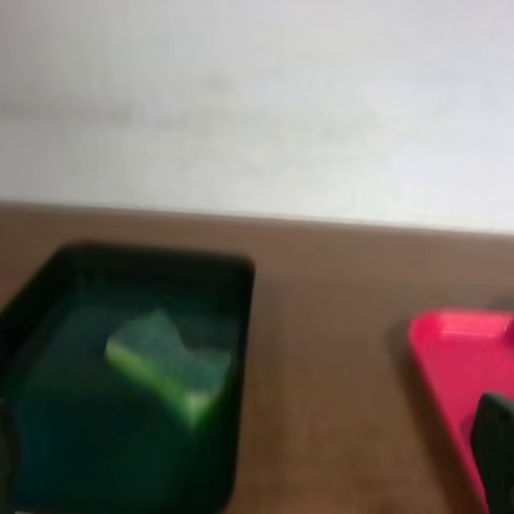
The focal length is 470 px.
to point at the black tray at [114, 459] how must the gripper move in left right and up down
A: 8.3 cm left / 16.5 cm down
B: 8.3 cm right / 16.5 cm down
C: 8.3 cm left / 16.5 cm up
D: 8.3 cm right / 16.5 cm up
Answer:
A
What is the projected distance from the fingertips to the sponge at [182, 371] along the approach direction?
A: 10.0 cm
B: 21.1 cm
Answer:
B
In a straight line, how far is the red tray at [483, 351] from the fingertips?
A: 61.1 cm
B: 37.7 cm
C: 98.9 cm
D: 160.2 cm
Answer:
B
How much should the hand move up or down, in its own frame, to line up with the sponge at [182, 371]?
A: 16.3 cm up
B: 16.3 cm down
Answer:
B
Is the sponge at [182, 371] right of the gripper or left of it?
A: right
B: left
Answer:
B
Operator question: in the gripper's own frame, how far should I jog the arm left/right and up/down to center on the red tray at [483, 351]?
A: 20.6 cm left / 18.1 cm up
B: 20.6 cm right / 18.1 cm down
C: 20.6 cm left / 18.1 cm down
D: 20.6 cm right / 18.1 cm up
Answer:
B
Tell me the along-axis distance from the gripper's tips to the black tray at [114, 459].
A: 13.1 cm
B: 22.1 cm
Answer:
A
